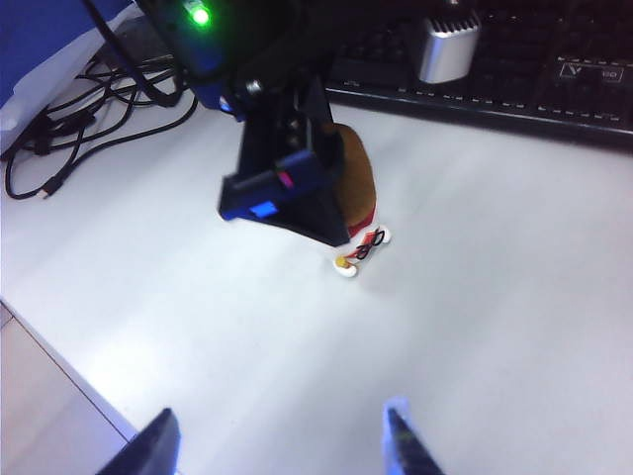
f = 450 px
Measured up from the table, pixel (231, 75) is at 17.1 centimeters.
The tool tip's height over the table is 17.8 centimeters.
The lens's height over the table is 27.3 centimeters.
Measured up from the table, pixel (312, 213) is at 10.1 centimeters.
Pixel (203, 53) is 18.2 centimeters above the table.
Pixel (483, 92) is 3.1 centimeters above the table.
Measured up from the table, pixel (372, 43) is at 3.9 centimeters.
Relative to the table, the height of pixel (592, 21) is 4.7 centimeters.
